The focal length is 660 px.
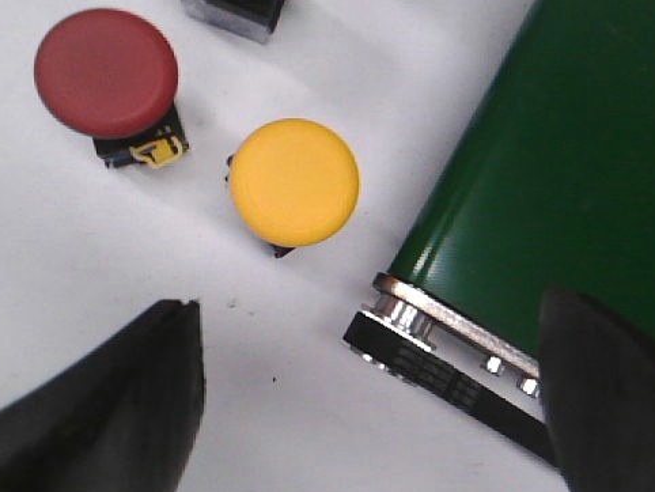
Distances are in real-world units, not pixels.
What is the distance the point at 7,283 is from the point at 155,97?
0.109m

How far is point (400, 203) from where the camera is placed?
0.275 m

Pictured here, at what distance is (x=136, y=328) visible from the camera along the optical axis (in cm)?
10.6

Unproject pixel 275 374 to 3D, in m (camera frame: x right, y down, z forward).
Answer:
(-0.020, 0.050, 0.268)

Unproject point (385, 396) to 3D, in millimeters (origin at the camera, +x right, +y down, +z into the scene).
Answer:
(23, 60, 274)

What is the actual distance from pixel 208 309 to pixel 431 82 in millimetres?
131

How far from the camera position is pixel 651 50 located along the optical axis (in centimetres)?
21.9

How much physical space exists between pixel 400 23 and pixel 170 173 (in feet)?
0.376

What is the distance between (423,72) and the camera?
278 millimetres

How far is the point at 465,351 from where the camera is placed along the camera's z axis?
0.727 feet

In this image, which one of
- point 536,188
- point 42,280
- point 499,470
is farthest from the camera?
point 499,470

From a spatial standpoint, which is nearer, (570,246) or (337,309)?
(570,246)

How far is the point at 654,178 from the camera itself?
218mm

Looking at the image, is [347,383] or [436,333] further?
[347,383]

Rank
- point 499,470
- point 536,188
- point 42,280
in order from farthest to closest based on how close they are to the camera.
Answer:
point 499,470 → point 42,280 → point 536,188

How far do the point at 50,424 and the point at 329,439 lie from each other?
20.4 centimetres

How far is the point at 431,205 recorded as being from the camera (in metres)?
0.213

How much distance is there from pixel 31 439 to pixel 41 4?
235 millimetres

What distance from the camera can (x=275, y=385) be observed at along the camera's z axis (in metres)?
0.268

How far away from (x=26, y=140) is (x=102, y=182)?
0.032m

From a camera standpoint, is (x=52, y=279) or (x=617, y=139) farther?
(x=52, y=279)

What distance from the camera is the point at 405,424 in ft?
0.903

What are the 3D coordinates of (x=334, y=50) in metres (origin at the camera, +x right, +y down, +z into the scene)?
(0.003, -0.082, 0.275)
